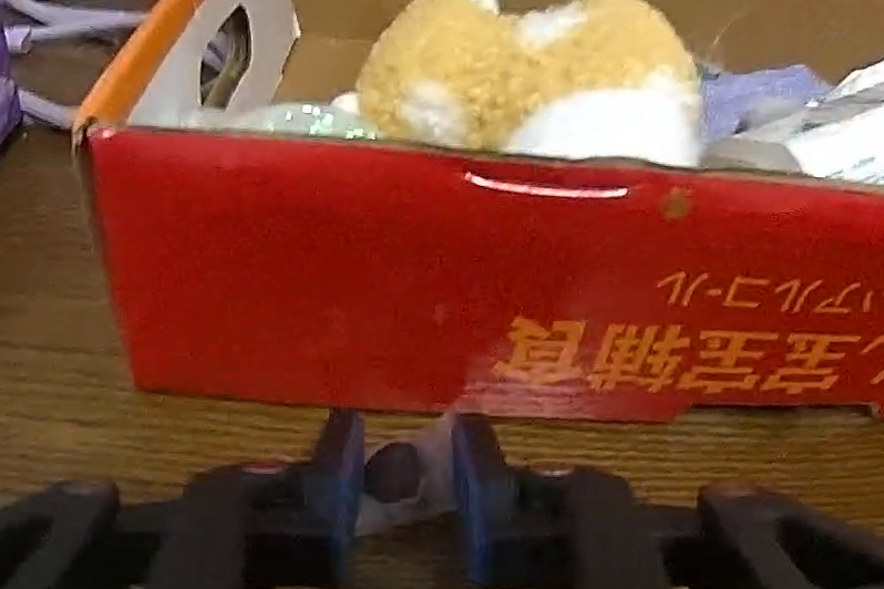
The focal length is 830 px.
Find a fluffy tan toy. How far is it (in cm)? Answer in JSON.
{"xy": [581, 78], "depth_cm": 21.1}
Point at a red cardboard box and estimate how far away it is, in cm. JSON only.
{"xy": [273, 268], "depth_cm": 16.4}
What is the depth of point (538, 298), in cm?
16.6
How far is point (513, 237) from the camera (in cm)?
15.7
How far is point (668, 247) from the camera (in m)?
0.157
